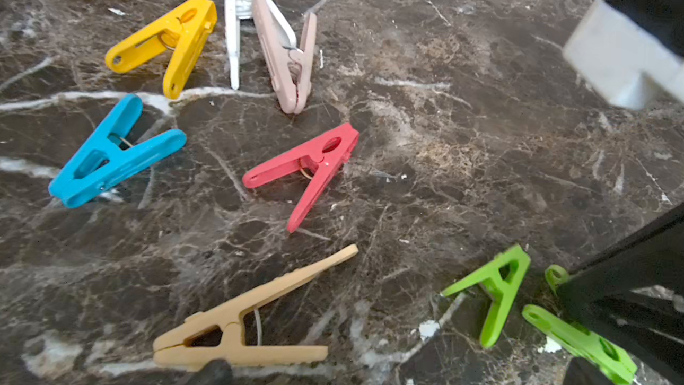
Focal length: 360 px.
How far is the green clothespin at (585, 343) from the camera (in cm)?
16.4
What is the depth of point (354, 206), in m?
0.174
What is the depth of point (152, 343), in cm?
13.2
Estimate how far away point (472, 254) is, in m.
0.180
